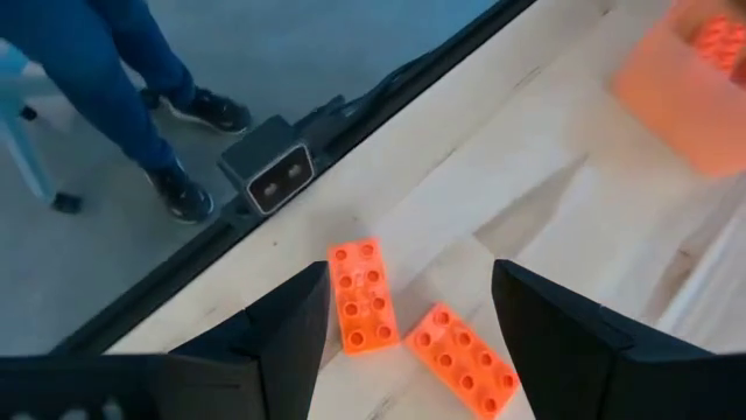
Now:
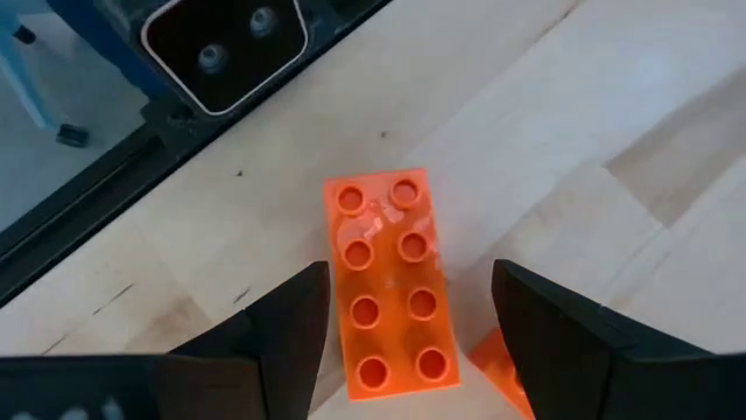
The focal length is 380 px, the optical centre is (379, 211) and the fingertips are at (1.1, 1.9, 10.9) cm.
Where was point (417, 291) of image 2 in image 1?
[376, 298]
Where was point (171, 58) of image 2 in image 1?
[255, 193]
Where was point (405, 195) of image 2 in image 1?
[367, 252]
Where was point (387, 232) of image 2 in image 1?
[359, 271]
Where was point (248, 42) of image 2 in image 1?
[287, 179]
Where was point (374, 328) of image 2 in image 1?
[356, 317]
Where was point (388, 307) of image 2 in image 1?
[362, 307]
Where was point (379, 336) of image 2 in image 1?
[358, 321]
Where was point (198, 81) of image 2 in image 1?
[262, 200]
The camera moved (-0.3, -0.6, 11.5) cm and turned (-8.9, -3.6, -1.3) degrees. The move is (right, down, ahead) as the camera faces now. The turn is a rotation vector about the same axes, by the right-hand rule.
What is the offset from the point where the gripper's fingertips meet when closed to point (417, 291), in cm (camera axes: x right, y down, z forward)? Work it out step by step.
Same point in image 1: (376, 298)
Lens distortion: small
Corrected for the turn = (376, 298) rotated by (8.9, 3.6, 1.3) degrees = (398, 238)
Shift in y = 238 − 291 = -53 px
Pixels from centre = 238 − 211 = 27 px
Depth = (focal length × move down − pixels from centre × move ahead) / shift = (380 × (-0.6) − 27 × 11.5) / (-53) = (-228 − 310.5) / (-53) = -538.5 / (-53) = 10.2 cm
Right of the camera = (x − centre x) × depth / focal length = (417 − 379) × 10.2 / 380 = 1.0 cm
Down from the camera = (y − centre y) × depth / focal length = (291 − 211) × 10.2 / 380 = 2.1 cm
Offset = (right, down, depth) − fingertips = (1.0, 2.1, 10.2) − (1.1, 1.9, 10.9) = (-0.1, 0.2, -0.7) cm
Would closing now pinch that exact spot? yes
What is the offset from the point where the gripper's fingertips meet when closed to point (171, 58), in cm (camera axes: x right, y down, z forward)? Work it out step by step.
Same point in image 1: (255, 193)
Lens distortion: small
Corrected for the turn = (255, 193) rotated by (8.9, 3.6, 1.3) degrees = (280, 131)
Shift in x = 280 − 171 = 109 px
Pixels from centre = 280 − 379 = -99 px
Depth = (focal length × move right − pixels from centre × move ahead) / shift = (380 × (-0.3) − (-99) × 11.5) / 109 = (-114 − (-1138.5)) / 109 = 1024.5 / 109 = 9.4 cm
Right of the camera = (x − centre x) × depth / focal length = (171 − 379) × 9.4 / 380 = -5.1 cm
Down from the camera = (y − centre y) × depth / focal length = (58 − 211) × 9.4 / 380 = -3.8 cm
Offset = (right, down, depth) − fingertips = (-5.1, -3.8, 9.4) − (1.1, 1.9, 10.9) = (-6.2, -5.7, -1.5) cm
Would closing now pinch that exact spot? no
